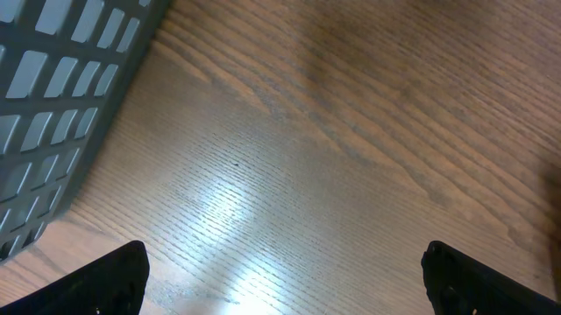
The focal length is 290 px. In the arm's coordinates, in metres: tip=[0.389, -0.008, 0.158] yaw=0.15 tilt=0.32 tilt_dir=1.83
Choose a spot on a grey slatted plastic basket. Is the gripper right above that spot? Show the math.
Grey slatted plastic basket: pixel (74, 40)
Going straight down, the gripper lands at: (288, 170)
Gap right in the picture ~ -0.114 m
Gap up in the picture ~ 0.088 m
Picture right, in the arm's axes = (cos(yaw), sin(yaw)) = (cos(0.15), sin(0.15)) = (0.989, 0.149)
Picture up, in the arm's axes = (-sin(yaw), cos(yaw)) = (-0.149, 0.989)
Move = gap right * picture right + gap up * picture up = -0.114 * (0.989, 0.149) + 0.088 * (-0.149, 0.989) = (-0.126, 0.070) m
New position = tip + move = (0.389, -0.008) + (-0.126, 0.070) = (0.263, 0.062) m
Distance to move = sqrt((-0.126)**2 + 0.070**2) = 0.144 m
Lined up (within 0.02 m)? 0.144 >= 0.02, so no
